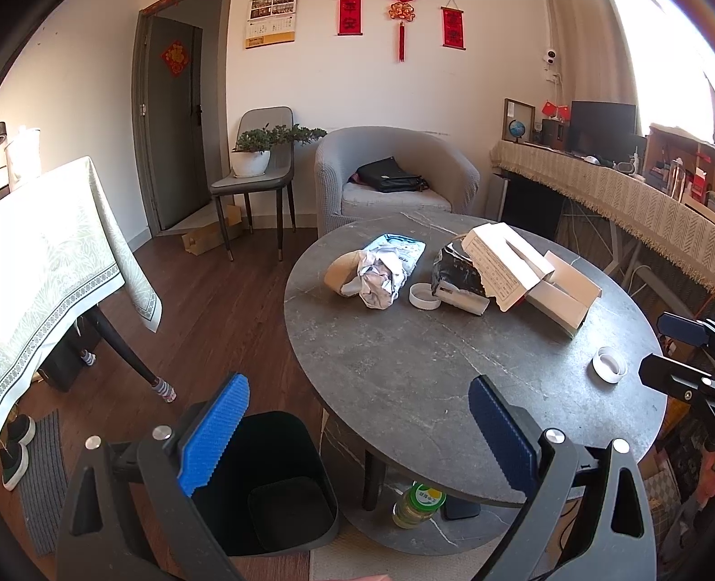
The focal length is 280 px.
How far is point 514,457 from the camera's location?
0.208 ft

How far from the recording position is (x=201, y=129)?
211.8cm

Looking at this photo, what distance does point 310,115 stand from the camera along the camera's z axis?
4.658ft

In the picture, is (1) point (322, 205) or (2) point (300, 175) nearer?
(1) point (322, 205)

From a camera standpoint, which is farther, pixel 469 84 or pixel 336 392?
pixel 469 84

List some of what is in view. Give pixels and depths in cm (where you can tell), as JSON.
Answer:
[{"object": "potted plant", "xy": [255, 151], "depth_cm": 120.0}, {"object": "green-capped jar", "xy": [418, 504], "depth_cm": 27.3}, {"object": "black bin", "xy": [286, 476], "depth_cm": 51.5}, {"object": "grey armchair", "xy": [394, 178], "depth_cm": 124.7}, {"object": "pale printed pouch", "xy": [397, 250]}]

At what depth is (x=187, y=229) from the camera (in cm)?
190.0

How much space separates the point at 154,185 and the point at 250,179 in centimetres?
126.6

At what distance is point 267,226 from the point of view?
1810 mm

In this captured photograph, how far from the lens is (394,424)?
152 mm

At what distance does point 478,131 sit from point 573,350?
172.5 centimetres

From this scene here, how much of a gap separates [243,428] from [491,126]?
1935mm

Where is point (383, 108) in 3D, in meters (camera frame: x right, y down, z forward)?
(0.154, -1.082, 1.400)

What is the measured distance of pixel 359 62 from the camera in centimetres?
123.1

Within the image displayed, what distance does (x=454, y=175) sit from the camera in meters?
1.11

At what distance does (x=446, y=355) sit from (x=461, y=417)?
5.5 centimetres

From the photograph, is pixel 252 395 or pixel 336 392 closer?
pixel 336 392

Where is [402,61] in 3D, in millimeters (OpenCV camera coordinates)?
(265, -1354, 1213)
